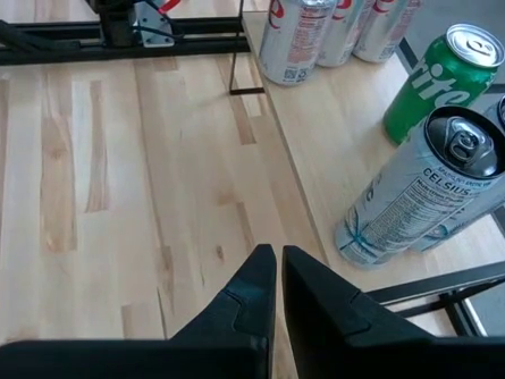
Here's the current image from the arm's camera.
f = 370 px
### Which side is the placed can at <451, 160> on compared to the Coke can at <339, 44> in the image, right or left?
right

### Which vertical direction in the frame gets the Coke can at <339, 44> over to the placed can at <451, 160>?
down

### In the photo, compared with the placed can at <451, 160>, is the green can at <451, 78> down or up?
up

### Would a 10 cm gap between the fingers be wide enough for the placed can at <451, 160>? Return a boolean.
true

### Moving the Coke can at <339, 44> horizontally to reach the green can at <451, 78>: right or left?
right

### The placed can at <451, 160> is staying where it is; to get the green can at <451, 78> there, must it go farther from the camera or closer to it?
closer

